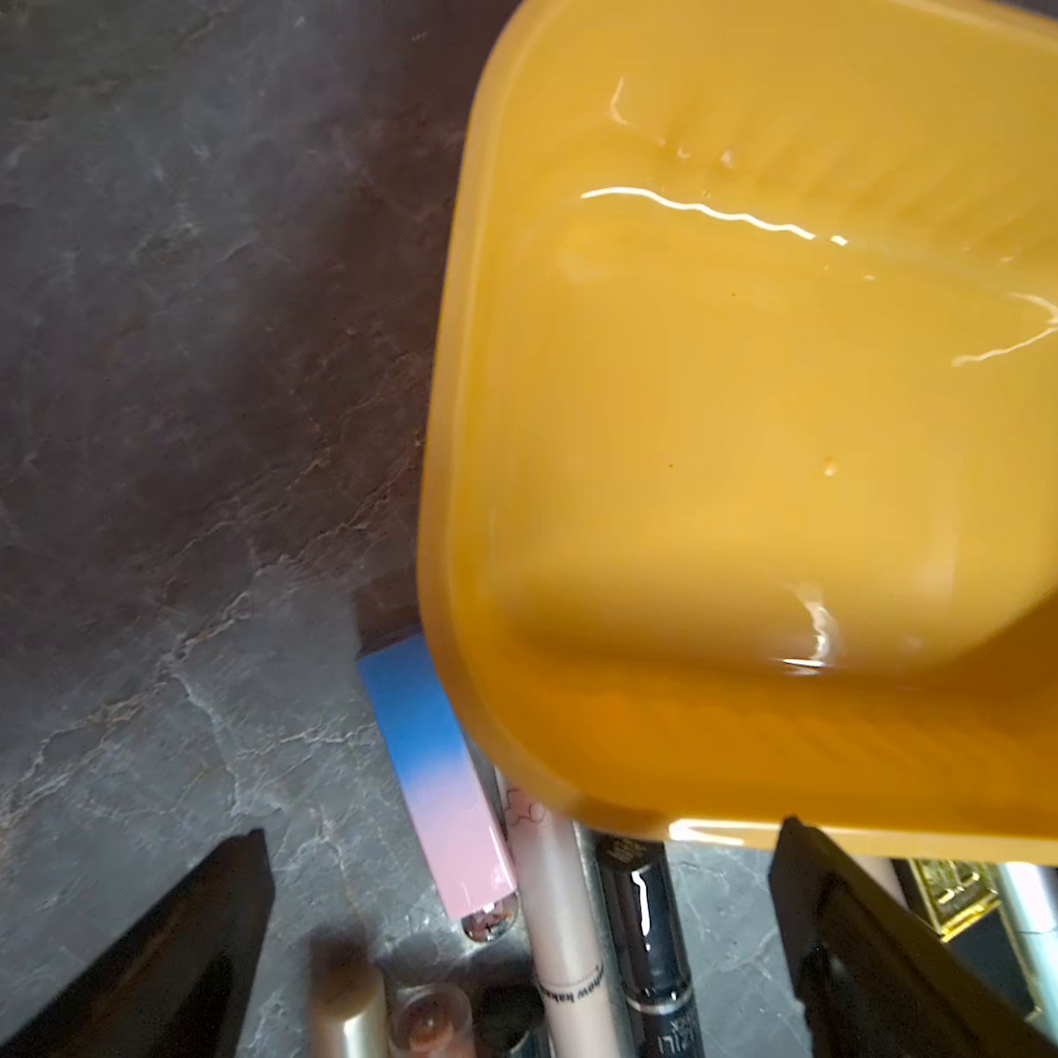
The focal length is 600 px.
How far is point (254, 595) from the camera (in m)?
0.164
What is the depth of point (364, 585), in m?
0.168
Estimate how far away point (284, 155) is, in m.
0.164
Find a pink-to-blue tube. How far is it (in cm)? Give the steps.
Position in the image: (438, 778)
Endpoints: (388, 645), (488, 911)
Span in pixels = sqrt((488 - 388)**2 + (911 - 645)**2) = 284 px
Physical span ~ 7.0 cm
Distance from the camera = focal length * physical span / span in pixels = 600 * 7.0 / 284 = 14.8 cm
